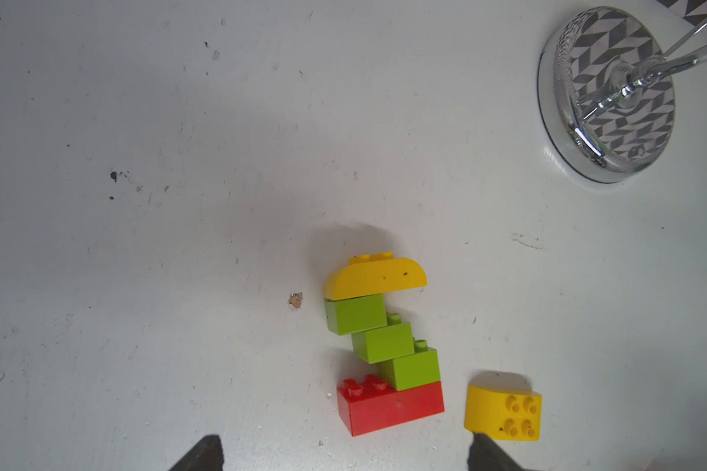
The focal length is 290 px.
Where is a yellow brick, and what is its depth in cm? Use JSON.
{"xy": [502, 413], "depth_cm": 21.6}
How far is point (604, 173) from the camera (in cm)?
27.0
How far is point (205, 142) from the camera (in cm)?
19.5
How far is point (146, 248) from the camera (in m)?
0.18
